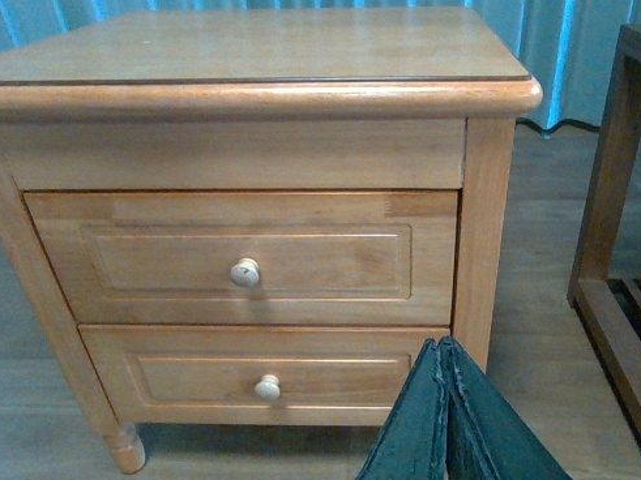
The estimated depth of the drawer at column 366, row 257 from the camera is 46.0 cm.
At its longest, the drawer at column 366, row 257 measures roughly 36.5 cm.
